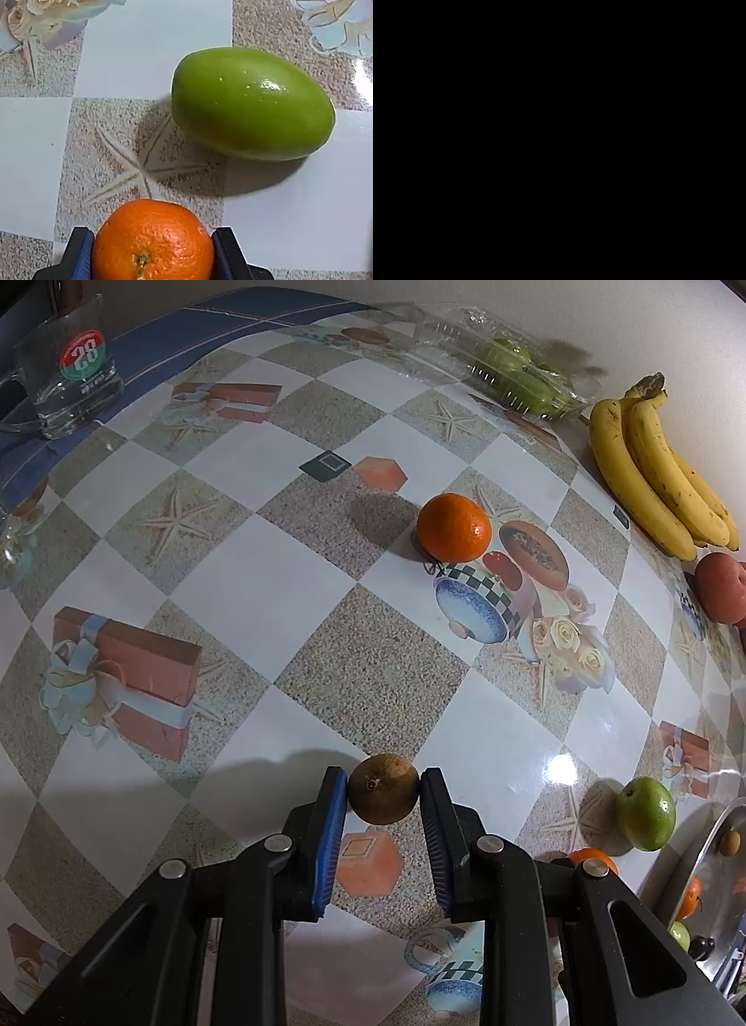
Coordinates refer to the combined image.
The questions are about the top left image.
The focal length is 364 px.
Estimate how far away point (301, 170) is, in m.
0.124
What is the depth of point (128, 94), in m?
0.147
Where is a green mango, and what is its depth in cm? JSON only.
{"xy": [252, 103], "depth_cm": 10.1}
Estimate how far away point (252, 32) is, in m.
0.139
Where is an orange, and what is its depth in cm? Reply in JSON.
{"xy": [154, 260], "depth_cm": 9.7}
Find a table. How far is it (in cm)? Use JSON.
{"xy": [8, 128], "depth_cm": 15.7}
